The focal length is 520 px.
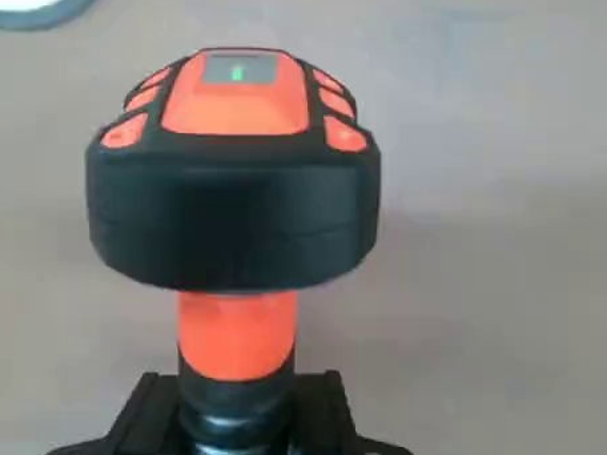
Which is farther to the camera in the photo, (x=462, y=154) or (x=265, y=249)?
(x=462, y=154)

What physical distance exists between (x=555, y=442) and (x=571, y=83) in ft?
0.540

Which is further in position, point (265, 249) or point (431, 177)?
point (431, 177)

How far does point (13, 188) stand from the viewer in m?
0.226

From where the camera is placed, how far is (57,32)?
219mm

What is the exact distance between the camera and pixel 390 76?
0.224 meters

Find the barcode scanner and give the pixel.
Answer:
(236,170)

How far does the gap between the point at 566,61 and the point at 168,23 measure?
171 mm

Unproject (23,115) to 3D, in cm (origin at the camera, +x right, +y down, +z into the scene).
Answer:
(-12.5, -5.0, 22.3)

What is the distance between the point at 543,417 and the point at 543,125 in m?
0.134

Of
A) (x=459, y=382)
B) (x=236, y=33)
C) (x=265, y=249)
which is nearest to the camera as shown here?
(x=265, y=249)

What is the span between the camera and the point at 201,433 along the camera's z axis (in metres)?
0.108

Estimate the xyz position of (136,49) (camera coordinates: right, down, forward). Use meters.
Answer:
(-0.073, -0.077, 0.220)

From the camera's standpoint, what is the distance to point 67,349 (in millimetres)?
236

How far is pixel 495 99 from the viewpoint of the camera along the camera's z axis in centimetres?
22.7

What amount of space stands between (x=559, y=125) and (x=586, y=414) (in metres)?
0.134

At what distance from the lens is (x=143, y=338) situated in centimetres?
23.6

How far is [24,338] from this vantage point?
0.772ft
